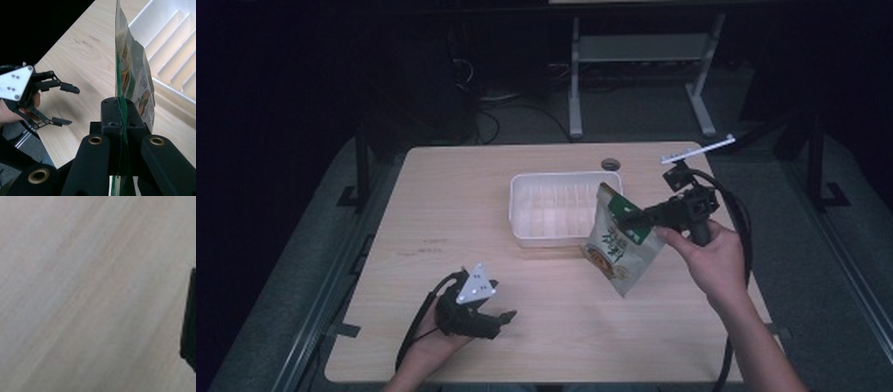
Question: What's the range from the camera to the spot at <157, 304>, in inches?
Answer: About 6.3 inches

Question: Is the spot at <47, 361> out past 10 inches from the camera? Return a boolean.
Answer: False

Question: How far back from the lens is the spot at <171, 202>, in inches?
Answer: About 7.0 inches

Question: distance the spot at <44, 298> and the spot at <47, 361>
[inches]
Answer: About 0.9 inches

